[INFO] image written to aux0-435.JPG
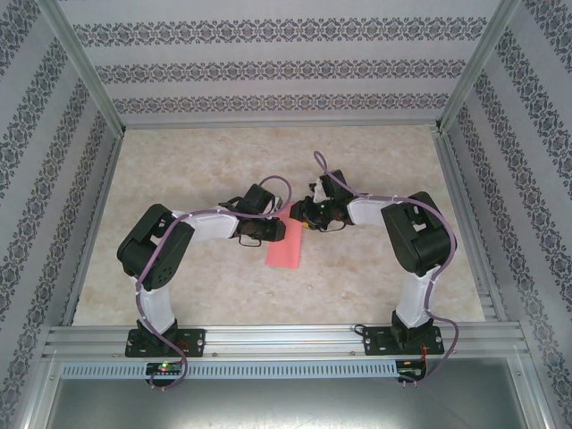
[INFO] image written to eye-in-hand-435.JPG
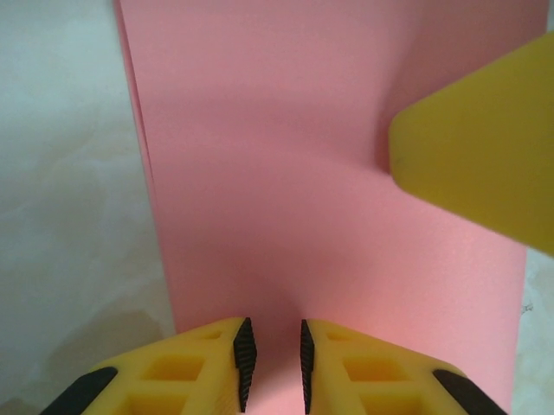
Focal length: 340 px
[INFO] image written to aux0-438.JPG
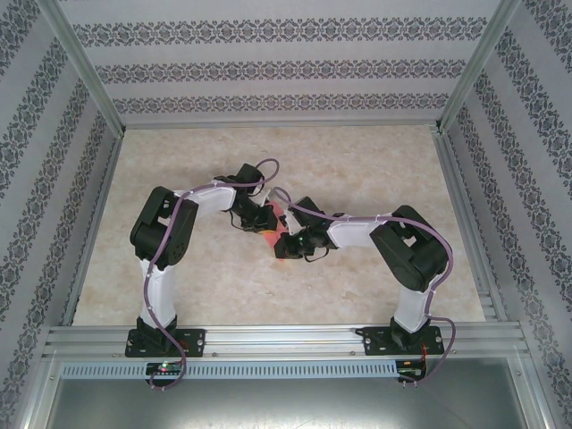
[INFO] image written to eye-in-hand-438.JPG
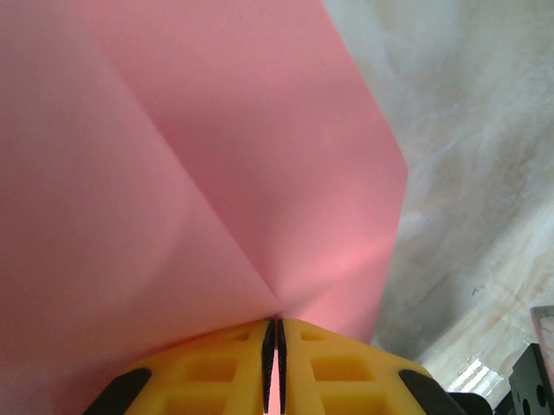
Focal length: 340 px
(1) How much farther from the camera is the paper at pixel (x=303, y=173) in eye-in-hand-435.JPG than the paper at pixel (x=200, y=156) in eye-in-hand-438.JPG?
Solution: 1.3 inches
